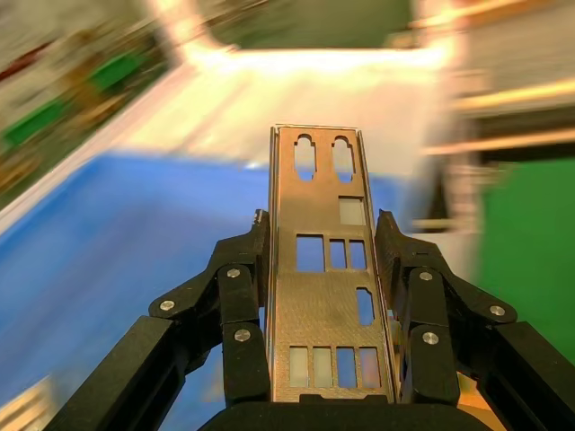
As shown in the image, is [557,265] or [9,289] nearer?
[9,289]

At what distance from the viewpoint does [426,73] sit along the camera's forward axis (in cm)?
54.1

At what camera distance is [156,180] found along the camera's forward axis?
47.0 centimetres

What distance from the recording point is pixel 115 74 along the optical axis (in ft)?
11.500

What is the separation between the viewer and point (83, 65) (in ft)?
11.188

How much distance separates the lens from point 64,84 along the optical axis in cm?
333.5

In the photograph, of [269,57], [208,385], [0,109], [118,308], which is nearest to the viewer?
[208,385]

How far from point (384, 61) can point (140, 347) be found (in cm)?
60.3

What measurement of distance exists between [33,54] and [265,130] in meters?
3.531

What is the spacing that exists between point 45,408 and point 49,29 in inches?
153.23

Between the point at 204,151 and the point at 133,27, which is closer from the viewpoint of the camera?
the point at 204,151

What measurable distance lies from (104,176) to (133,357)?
455mm

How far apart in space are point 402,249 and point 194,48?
0.770 m

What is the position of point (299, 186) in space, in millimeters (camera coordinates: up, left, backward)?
(13, -6, -179)

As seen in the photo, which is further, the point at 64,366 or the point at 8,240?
the point at 8,240

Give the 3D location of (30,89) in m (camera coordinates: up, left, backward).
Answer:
(1.018, 2.070, -3.236)

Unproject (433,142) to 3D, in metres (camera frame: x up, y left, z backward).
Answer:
(0.081, -0.161, -0.425)

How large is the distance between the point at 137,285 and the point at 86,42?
3.793 m

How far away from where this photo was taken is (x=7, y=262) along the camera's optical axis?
42.7 cm

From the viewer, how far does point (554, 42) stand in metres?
0.994

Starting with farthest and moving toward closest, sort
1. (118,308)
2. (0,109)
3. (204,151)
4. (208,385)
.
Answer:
(0,109) → (204,151) → (118,308) → (208,385)

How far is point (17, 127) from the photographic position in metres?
3.203

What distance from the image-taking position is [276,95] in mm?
623
